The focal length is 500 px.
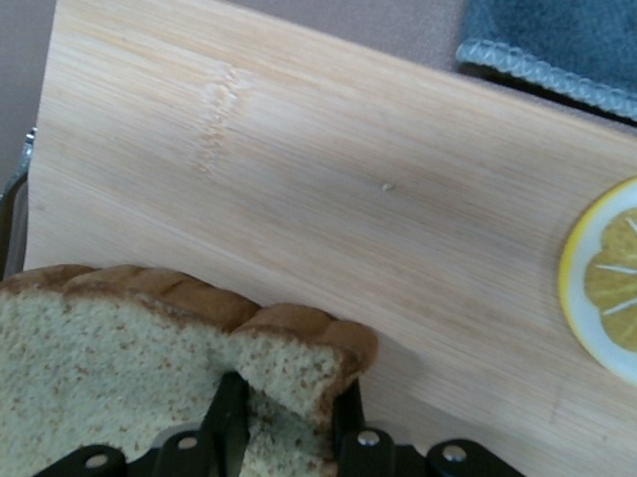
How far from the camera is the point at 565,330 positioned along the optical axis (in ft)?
0.44

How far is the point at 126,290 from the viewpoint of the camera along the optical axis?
6.09 inches

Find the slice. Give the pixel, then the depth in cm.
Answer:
[129,357], 15.7 cm

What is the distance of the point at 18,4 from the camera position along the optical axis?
0.18 meters

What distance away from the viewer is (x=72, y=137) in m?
0.17

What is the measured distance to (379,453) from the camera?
0.11 m

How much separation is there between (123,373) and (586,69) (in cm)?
16.0

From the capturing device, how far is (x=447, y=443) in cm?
11.3

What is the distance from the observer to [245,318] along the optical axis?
6.07 inches

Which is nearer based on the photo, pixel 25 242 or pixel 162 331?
pixel 162 331

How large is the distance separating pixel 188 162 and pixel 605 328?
0.13 metres

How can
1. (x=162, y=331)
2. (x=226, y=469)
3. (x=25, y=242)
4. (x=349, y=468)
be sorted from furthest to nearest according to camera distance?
1. (x=25, y=242)
2. (x=162, y=331)
3. (x=226, y=469)
4. (x=349, y=468)

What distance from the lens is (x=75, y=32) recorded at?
16.3cm

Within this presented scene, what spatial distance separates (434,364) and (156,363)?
0.277 ft

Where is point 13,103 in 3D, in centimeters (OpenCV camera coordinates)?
(-11.9, -5.3, 19.1)

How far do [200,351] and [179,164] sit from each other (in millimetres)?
60

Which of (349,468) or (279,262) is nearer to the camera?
(349,468)

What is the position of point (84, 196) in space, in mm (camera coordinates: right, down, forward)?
(-83, -15, 175)
